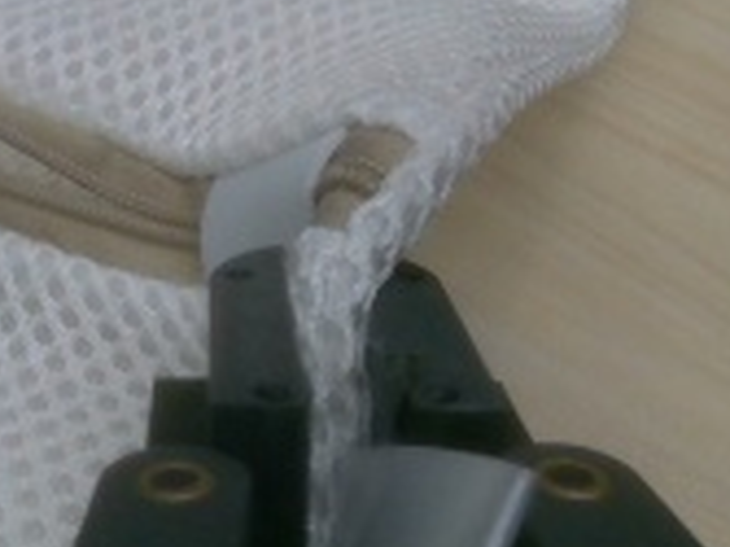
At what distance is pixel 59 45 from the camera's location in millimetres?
165

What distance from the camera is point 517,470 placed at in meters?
0.072

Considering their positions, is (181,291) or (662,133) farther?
(662,133)

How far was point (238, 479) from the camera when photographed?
7.1 centimetres

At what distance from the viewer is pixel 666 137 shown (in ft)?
0.739

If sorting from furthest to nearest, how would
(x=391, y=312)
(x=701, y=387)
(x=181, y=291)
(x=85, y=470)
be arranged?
(x=701, y=387), (x=181, y=291), (x=85, y=470), (x=391, y=312)

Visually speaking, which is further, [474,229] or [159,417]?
[474,229]

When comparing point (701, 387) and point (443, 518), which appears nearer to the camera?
point (443, 518)

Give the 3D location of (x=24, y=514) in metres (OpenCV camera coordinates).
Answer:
(-0.042, 0.030, 0.112)

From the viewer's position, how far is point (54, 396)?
4.96 inches

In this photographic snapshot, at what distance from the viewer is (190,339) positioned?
0.440 feet

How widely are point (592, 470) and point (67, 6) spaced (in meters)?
0.138

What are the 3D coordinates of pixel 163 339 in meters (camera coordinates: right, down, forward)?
(-0.029, 0.009, 0.134)

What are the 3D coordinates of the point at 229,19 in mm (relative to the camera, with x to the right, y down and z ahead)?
(-25, -47, 172)

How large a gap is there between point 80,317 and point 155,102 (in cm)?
4.5

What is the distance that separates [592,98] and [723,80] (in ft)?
0.112

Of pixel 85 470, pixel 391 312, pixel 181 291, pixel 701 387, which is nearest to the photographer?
pixel 391 312

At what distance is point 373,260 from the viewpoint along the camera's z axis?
104mm

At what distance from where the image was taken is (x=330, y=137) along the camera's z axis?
0.498ft

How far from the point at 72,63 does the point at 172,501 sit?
117mm

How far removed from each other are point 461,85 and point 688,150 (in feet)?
0.262

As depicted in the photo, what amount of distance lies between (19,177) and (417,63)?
0.073 m

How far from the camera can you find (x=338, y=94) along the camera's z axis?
0.163 meters
